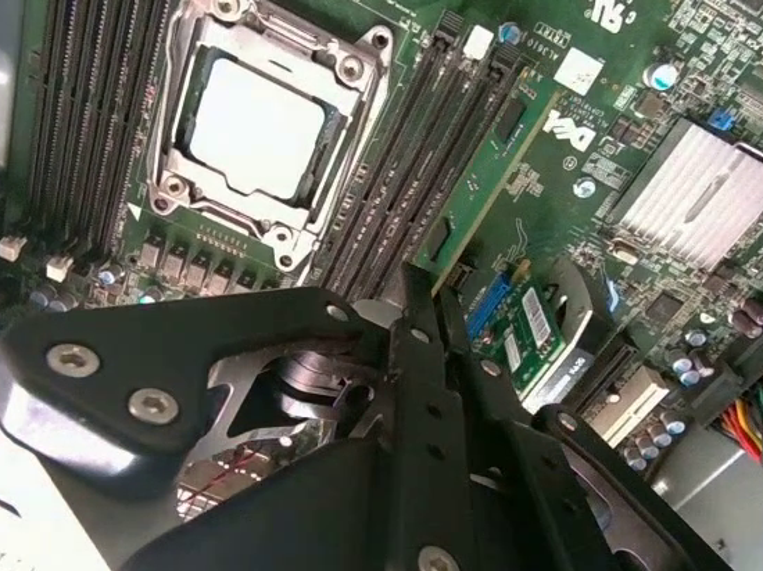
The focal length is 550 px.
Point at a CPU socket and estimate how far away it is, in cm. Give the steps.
Pixel: (271, 103)
Edges: (158, 112), (360, 154)
Apparent size = √((360 - 158)² + (154 - 112)²) = 206 px
Physical size ≈ 7.7 cm
Depth = focal length · physical size / apparent size = 550 · 7.7 / 206 = 20.6 cm
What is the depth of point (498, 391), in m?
0.124
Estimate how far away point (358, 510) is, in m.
0.078
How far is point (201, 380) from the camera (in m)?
0.082
